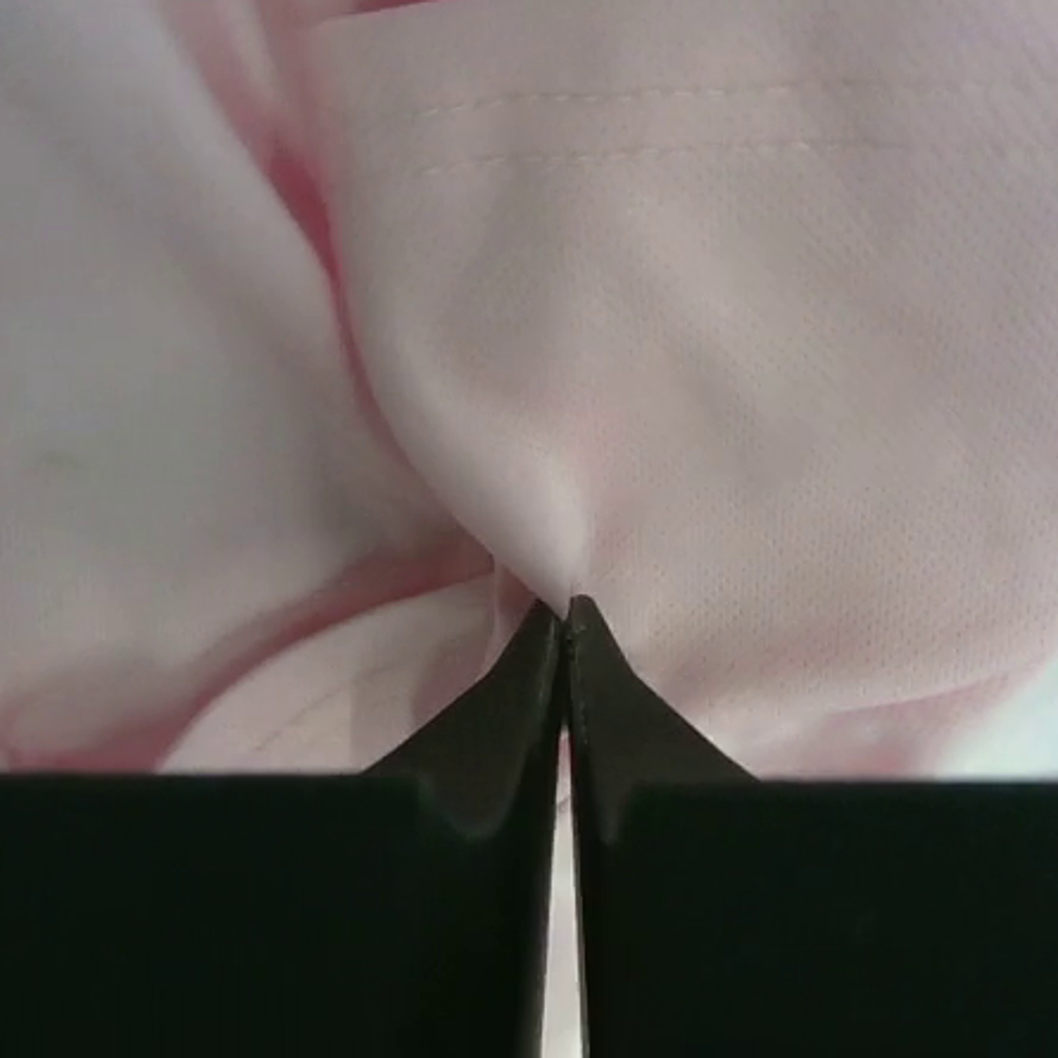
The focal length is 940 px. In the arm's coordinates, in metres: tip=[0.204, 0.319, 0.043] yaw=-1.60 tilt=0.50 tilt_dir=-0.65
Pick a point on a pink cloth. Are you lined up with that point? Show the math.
Pink cloth: at (716, 274)
Going straight down, the gripper lands at: (519, 535)
Error right in the picture: about 0.029 m
Error up in the picture: about 0.050 m
Picture right, in the arm's axes = (cos(yaw), sin(yaw)) = (cos(-1.60), sin(-1.60)) = (-0.029, -1.000)
Picture up, in the arm's axes = (-sin(yaw), cos(yaw)) = (1.000, -0.029)
Move = error right * picture right + error up * picture up = 0.029 * (-0.029, -1.000) + 0.050 * (1.000, -0.029) = (0.049, -0.030) m
Target = tip + move = (0.204, 0.319) + (0.049, -0.030) = (0.253, 0.289) m
Distance to move = sqrt(0.049^2 + (-0.030)^2) = 0.057 m
Lined up (within 0.02 m)? 0.057 >= 0.02, so no
